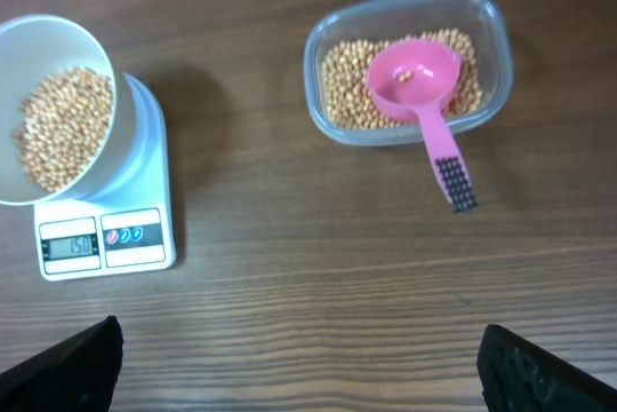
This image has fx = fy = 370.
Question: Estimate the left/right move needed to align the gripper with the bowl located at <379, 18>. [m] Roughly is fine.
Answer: 0.07 meters right

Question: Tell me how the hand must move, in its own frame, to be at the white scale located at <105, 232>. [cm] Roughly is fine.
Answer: 20 centimeters left, then 11 centimeters down, then 26 centimeters forward

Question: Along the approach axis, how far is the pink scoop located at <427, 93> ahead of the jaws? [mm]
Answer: 256 millimeters

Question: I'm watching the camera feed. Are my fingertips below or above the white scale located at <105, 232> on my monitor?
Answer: Below

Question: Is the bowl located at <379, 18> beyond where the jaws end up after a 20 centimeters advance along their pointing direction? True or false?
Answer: True

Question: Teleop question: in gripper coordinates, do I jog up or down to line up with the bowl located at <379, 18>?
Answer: Up

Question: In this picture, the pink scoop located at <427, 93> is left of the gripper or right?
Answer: Right

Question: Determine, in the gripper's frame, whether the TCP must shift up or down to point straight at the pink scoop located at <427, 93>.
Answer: Up

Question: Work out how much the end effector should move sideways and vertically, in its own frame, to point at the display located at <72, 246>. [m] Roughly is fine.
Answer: 0.24 meters left, then 0.13 meters down

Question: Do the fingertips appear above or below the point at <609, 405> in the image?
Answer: Above

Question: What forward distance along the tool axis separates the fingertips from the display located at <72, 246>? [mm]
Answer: 259 millimeters

